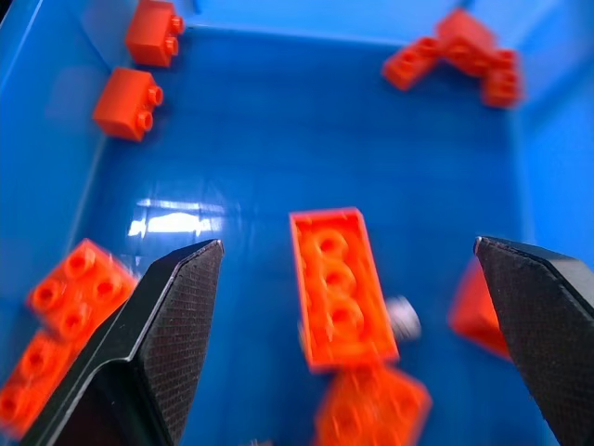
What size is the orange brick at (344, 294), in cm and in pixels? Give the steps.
Physical size ~ 6.1 cm
Opposite edges: (335, 210), (352, 364)
Size in pixels = sqrt((352 - 335)**2 + (364 - 210)**2) = 155 px
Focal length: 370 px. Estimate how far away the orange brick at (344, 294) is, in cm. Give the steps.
Depth = focal length * physical size / size in pixels = 370 * 6.1 / 155 = 14.6 cm
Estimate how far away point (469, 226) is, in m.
0.181
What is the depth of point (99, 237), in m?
0.176
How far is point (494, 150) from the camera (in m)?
0.198
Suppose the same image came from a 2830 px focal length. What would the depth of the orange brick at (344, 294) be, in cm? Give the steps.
Depth = focal length * physical size / size in pixels = 2830 * 6.1 / 155 = 111.4 cm
